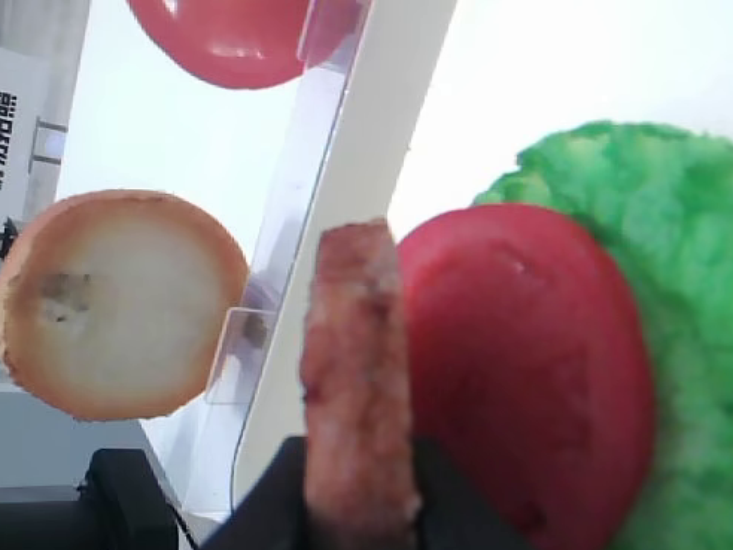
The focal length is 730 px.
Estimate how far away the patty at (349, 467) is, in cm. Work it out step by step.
Physical size ≈ 1.4 cm
Endpoints: (306, 469), (414, 466)
Apparent size = sqrt((414 - 306)^2 + (469 - 466)^2) = 108 px
Distance from the camera = focal length * physical size / apparent size = 730 * 1.4 / 108 = 9.5 cm
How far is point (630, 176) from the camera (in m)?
0.142
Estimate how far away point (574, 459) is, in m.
0.134
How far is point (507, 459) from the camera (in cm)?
14.6
